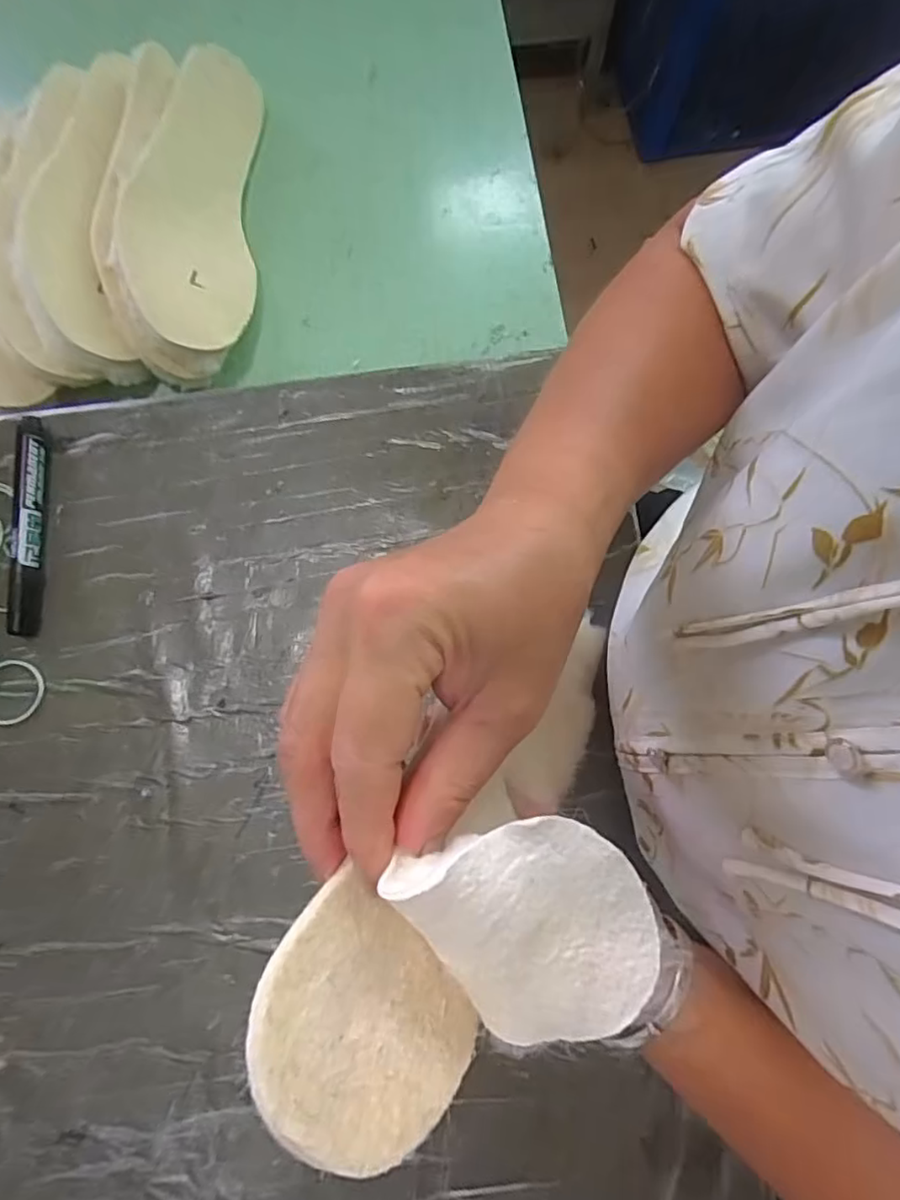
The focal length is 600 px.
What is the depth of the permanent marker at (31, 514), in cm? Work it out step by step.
Edges: (34, 417), (22, 638)
True size across the view ≈ 14.6 cm
Size in the image = sqrt((34 - 22)^2 + (638 - 417)^2) = 221 px
Distance = focal length * true size / size in the image = 600 * 14.6 / 221 = 39.6 cm
